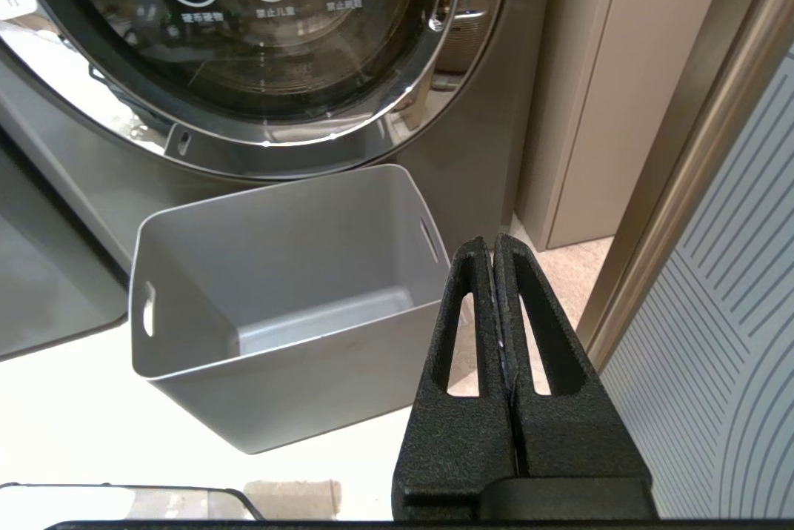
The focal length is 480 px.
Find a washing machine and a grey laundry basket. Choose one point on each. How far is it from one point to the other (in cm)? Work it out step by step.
Washing machine: at (168, 101), depth ≈ 53.7 cm
Grey laundry basket: at (289, 276), depth ≈ 78.1 cm
Offset in the image plane ≈ 21.4 cm
Depth offset = 78.1 − 53.7 = 24.4 cm
Straight-line distance = √(offset in the image plane² + depth offset²) = √(21.4² + 24.4²) = 32.5 cm
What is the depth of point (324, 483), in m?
0.69
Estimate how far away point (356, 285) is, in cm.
84.9
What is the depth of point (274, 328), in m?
0.84
